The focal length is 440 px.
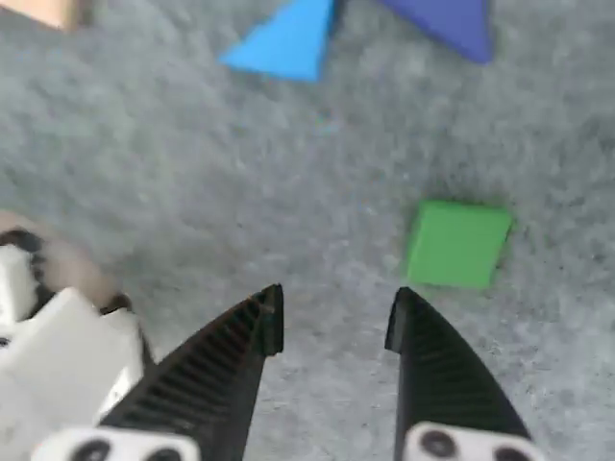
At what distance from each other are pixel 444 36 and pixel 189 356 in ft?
0.409

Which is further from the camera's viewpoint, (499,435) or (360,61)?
(360,61)

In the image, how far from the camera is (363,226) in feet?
0.601

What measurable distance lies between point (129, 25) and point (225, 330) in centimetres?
11.3

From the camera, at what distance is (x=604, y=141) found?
165 millimetres

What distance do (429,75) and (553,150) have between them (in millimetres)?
58

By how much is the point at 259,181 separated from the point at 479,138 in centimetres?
8.6

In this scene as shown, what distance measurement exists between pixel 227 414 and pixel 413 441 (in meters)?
0.034

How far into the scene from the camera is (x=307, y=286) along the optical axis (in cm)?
19.8

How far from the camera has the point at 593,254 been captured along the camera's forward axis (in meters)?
0.187

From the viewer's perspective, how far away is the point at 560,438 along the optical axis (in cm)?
23.8

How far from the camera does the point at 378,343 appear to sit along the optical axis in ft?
0.694

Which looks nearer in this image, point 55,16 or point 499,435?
point 499,435

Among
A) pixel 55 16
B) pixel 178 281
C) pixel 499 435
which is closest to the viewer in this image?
pixel 499 435

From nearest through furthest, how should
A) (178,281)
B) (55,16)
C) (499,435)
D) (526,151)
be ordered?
1. (499,435)
2. (55,16)
3. (526,151)
4. (178,281)

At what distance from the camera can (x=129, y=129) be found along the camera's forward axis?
0.549ft

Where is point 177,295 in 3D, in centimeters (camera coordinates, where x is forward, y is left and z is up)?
(20.1, 5.8, -3.2)

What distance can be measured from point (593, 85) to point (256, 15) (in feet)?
0.400

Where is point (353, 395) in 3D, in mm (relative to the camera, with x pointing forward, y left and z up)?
(227, -26, -88)

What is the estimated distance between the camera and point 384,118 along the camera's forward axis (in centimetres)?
16.4

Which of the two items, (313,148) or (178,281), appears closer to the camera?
(313,148)

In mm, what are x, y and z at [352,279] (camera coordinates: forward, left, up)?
(195, -22, -24)

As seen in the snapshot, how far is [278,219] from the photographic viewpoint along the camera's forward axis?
0.183m
